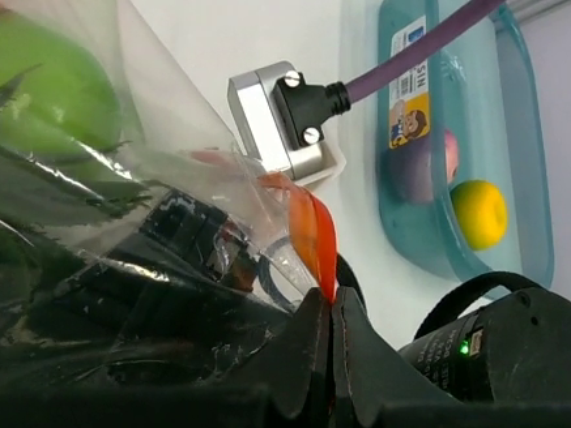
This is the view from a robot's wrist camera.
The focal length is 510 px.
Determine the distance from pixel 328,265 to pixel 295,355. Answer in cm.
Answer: ~4.4 cm
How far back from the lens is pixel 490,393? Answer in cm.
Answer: ~11.5 cm
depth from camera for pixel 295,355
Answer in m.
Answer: ~0.092 m
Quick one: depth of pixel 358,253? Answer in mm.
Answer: ~435 mm
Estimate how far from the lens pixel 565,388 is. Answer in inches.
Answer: ~4.9 in
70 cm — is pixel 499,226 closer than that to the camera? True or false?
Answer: true
